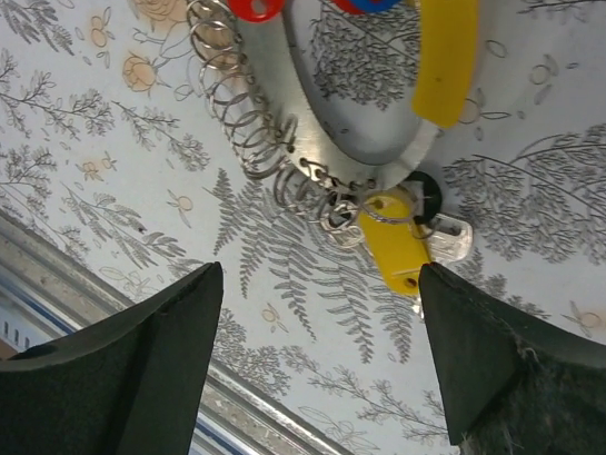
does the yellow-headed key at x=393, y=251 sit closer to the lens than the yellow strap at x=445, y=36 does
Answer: no
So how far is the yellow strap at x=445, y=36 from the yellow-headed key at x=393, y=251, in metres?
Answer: It comes to 0.084 m.
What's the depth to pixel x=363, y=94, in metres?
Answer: Estimated at 0.166 m.
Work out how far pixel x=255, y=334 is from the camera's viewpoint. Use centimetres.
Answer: 24.5 cm.
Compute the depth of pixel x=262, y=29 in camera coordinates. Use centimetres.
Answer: Pixel x=262, y=29 sits about 17.1 cm away.
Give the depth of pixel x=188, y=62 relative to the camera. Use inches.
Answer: It's roughly 7.6 in from the lens.
